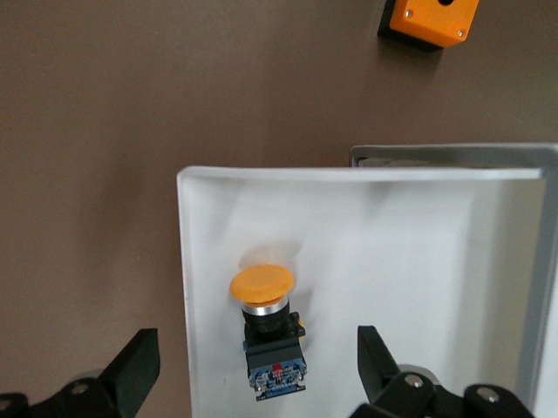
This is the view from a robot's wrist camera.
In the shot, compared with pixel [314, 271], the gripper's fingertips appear lower.
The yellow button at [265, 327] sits 2 in from the gripper's fingertips.
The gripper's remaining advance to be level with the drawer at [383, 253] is 3 in.
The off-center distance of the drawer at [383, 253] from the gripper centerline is 3 in right.
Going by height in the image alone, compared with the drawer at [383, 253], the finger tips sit lower.
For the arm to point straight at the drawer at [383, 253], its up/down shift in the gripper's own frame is 1 in up.
